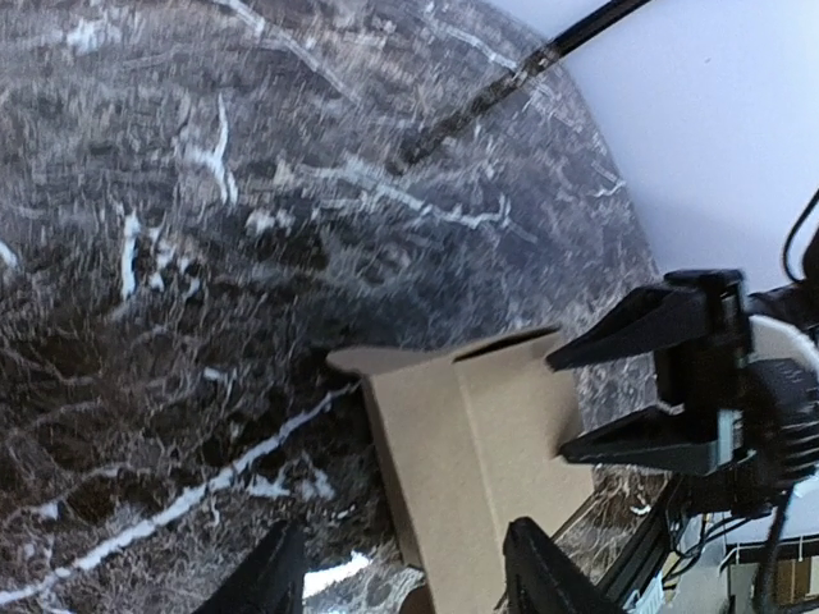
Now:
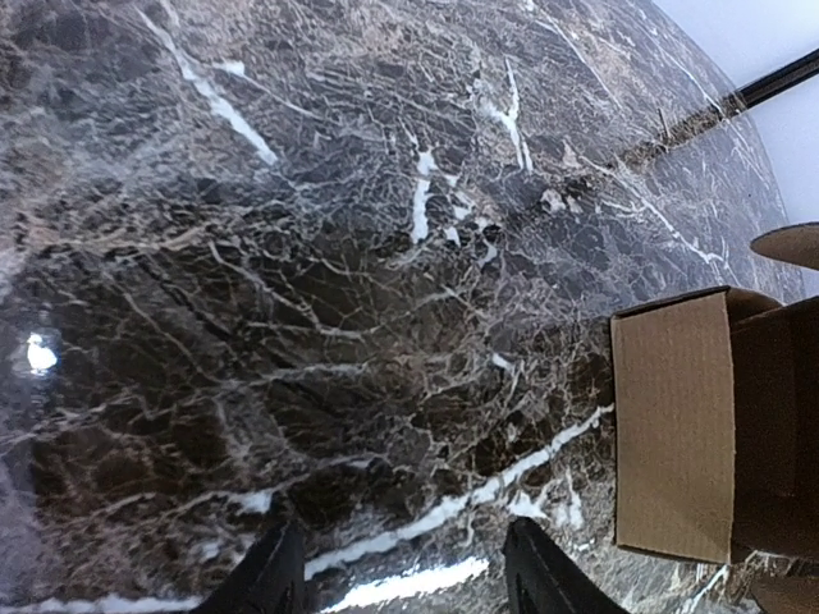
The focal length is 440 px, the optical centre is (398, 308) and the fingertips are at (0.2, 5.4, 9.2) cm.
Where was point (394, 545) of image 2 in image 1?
[154, 530]
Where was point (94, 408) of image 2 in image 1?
out of view
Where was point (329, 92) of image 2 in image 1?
[50, 187]
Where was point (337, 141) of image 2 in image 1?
[58, 228]
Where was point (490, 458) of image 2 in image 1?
[218, 452]
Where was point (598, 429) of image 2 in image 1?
[331, 411]
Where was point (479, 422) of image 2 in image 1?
[201, 426]
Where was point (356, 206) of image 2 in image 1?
[76, 279]
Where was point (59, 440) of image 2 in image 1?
out of view
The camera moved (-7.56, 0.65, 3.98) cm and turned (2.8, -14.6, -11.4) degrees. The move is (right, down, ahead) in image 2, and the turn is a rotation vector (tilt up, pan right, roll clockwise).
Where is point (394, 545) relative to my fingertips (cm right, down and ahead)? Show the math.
Same point in image 1: (154, 530)
Lens distortion: too large to triangulate
Depth by eye ≈ 12.2 cm
Right of the camera ≈ -0.1 cm
Down from the camera ≈ 7.3 cm
From the fingertips = (right, down, depth) − fingertips = (-0.1, 7.3, 12.2) − (0.2, 5.4, 9.2) = (-0.3, 1.9, 3.0) cm
If I closed now, would that point be between the fingertips? no
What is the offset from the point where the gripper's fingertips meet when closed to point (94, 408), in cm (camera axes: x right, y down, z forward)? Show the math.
Same point in image 1: out of view, so can't triangulate
Depth by eye ≈ 9.3 cm
Right of the camera ≈ -7.9 cm
Down from the camera ≈ 2.6 cm
From the fingertips = (right, down, depth) − fingertips = (-7.9, 2.6, 9.3) − (0.2, 5.4, 9.2) = (-8.1, -2.8, 0.1) cm
If I closed now, would that point be between the fingertips? no
